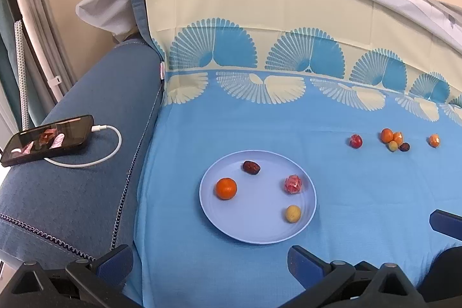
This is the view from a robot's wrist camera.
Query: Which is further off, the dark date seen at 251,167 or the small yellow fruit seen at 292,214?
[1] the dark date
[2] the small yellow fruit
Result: 1
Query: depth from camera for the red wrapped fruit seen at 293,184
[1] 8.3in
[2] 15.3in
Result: 2
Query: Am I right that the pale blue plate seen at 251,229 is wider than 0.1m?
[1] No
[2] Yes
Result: 2
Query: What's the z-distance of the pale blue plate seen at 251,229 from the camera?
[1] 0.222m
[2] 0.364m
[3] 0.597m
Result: 2
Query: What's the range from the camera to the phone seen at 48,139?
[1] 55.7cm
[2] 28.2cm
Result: 2
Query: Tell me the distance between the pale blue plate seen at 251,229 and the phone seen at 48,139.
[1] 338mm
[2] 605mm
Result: 1
